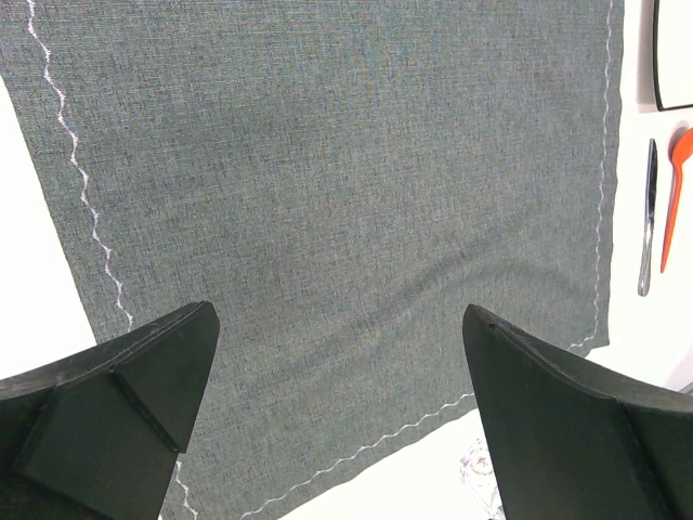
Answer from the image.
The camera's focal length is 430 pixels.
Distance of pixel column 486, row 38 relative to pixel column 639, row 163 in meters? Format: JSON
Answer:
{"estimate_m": 0.250}
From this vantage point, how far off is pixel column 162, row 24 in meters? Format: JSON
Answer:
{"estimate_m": 0.230}
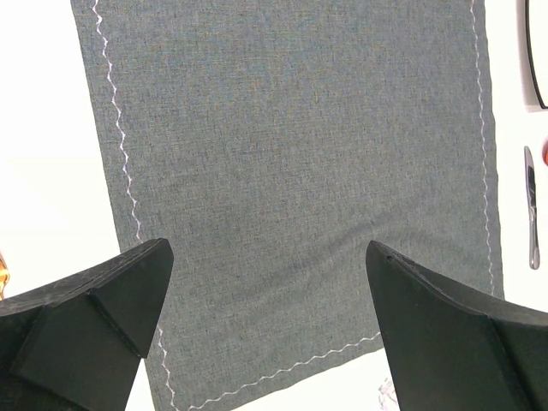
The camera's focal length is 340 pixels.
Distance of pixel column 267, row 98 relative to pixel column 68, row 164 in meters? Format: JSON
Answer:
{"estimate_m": 0.206}
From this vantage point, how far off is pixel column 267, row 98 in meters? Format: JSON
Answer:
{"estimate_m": 0.362}
